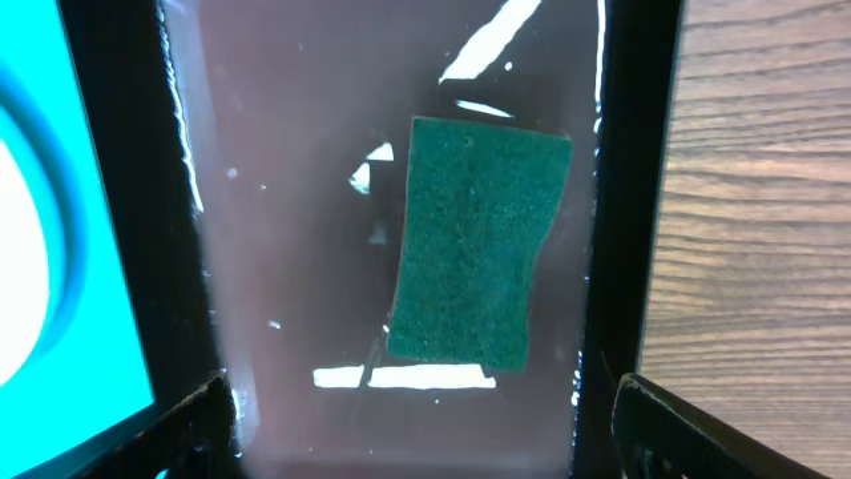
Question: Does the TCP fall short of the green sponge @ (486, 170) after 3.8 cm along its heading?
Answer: Yes.

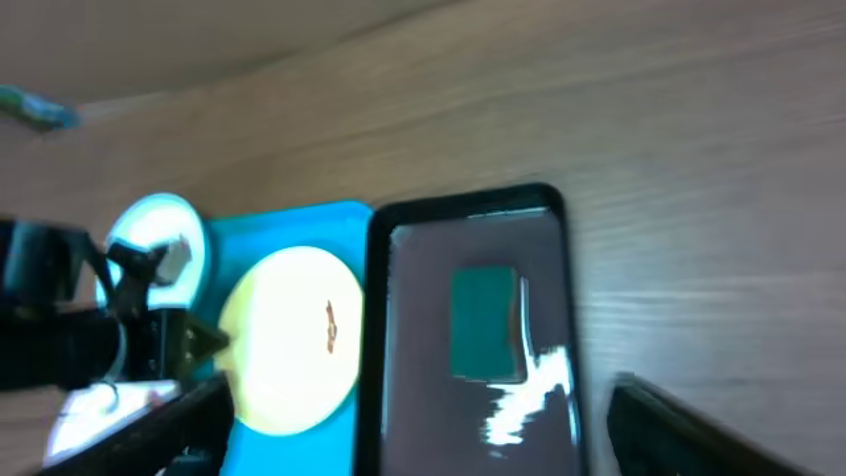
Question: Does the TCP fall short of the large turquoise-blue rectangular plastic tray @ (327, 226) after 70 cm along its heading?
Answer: No.

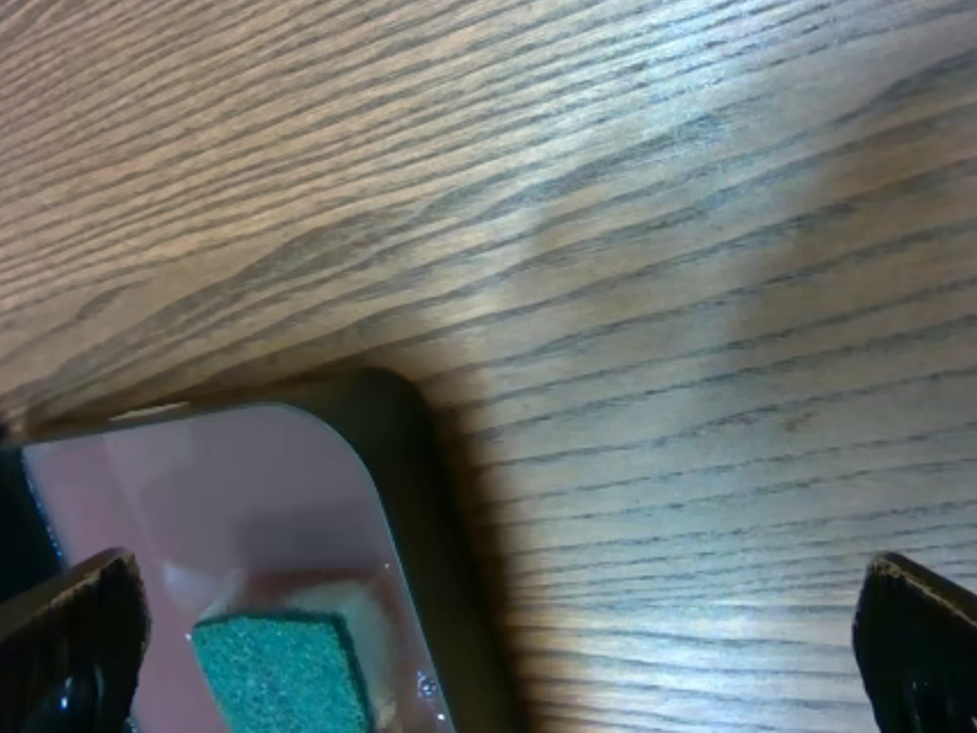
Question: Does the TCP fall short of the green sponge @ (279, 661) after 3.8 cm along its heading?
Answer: Yes.

